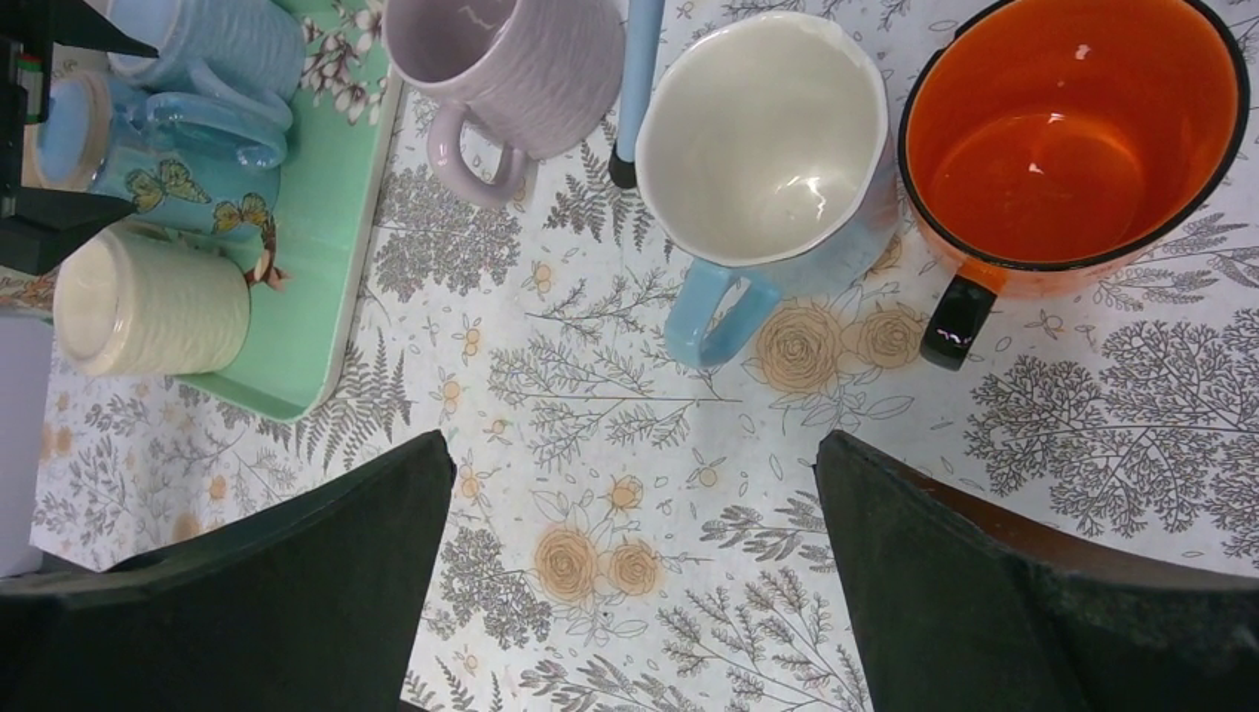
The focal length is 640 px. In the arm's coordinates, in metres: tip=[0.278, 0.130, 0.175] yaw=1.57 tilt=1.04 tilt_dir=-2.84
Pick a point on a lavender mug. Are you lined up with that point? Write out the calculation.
Lavender mug: at (512, 60)
Spot straight below the gripper: (802, 430)
Error right in the picture ≈ -0.109 m
Error up in the picture ≈ 0.172 m
Picture right, in the arm's axes = (cos(yaw), sin(yaw)) = (cos(1.57), sin(1.57)) = (0.001, 1.000)
Picture up, in the arm's axes = (-sin(yaw), cos(yaw)) = (-1.000, 0.001)
Move = error right * picture right + error up * picture up = -0.109 * (0.001, 1.000) + 0.172 * (-1.000, 0.001) = (-0.172, -0.109) m
New position = tip + move = (0.278, 0.130) + (-0.172, -0.109) = (0.106, 0.021) m
Length of the move = sqrt((-0.172)^2 + (-0.109)^2) = 0.204 m
Lined up (within 0.02 m)? 0.204 >= 0.02, so no
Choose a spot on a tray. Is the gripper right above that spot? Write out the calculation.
Tray: at (276, 381)
Spot straight below the gripper: (802, 430)
Error right in the picture ≈ -0.378 m
Error up in the picture ≈ 0.036 m
Picture right, in the arm's axes = (cos(yaw), sin(yaw)) = (cos(1.57), sin(1.57)) = (0.001, 1.000)
Picture up, in the arm's axes = (-sin(yaw), cos(yaw)) = (-1.000, 0.001)
Move = error right * picture right + error up * picture up = -0.378 * (0.001, 1.000) + 0.036 * (-1.000, 0.001) = (-0.036, -0.378) m
New position = tip + move = (0.278, 0.130) + (-0.036, -0.378) = (0.242, -0.248) m
Length of the move = sqrt((-0.036)^2 + (-0.378)^2) = 0.380 m
Lined up (within 0.02 m)? 0.380 >= 0.02, so no
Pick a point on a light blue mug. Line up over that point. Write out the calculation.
Light blue mug: at (172, 152)
Spot straight below the gripper: (802, 430)
Error right in the picture ≈ -0.375 m
Error up in the picture ≈ 0.180 m
Picture right, in the arm's axes = (cos(yaw), sin(yaw)) = (cos(1.57), sin(1.57)) = (0.001, 1.000)
Picture up, in the arm's axes = (-sin(yaw), cos(yaw)) = (-1.000, 0.001)
Move = error right * picture right + error up * picture up = -0.375 * (0.001, 1.000) + 0.180 * (-1.000, 0.001) = (-0.180, -0.375) m
New position = tip + move = (0.278, 0.130) + (-0.180, -0.375) = (0.098, -0.245) m
Length of the move = sqrt((-0.180)^2 + (-0.375)^2) = 0.416 m
Lined up before the move (within 0.02 m)? 0.416 >= 0.02, so no
